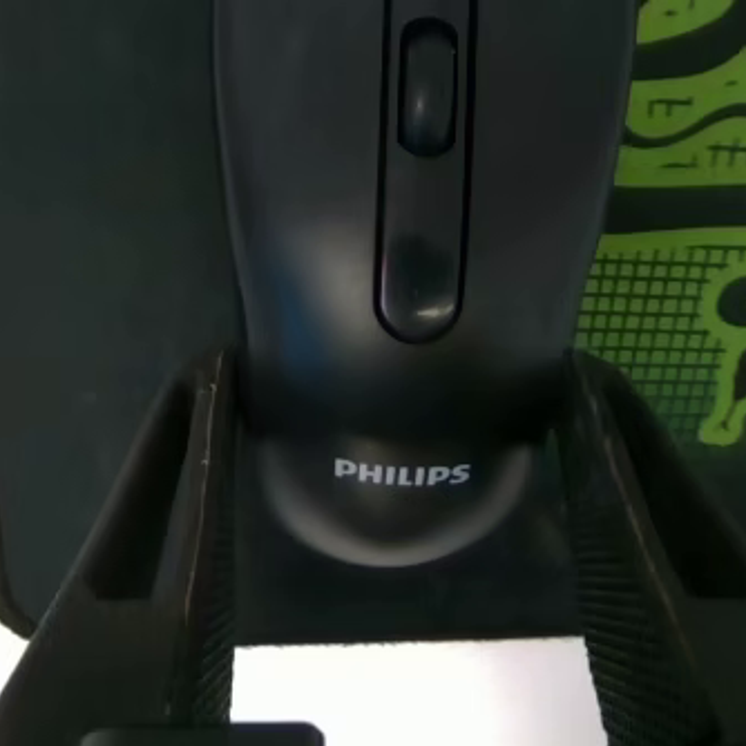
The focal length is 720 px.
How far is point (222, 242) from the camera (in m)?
0.133
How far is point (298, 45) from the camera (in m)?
0.087
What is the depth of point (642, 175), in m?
0.135
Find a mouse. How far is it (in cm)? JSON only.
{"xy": [423, 112], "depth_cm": 8.8}
